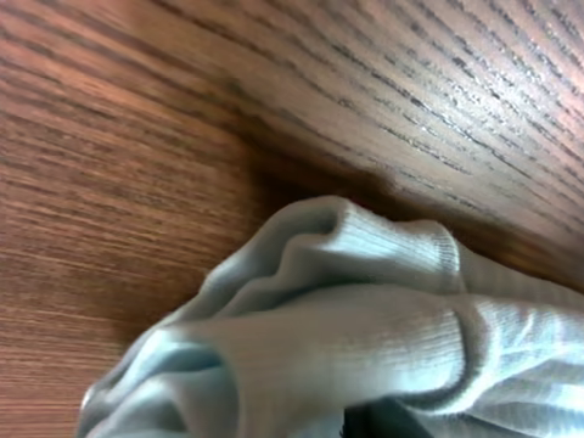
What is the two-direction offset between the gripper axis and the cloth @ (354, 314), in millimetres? 7 mm to the right and 28 mm up
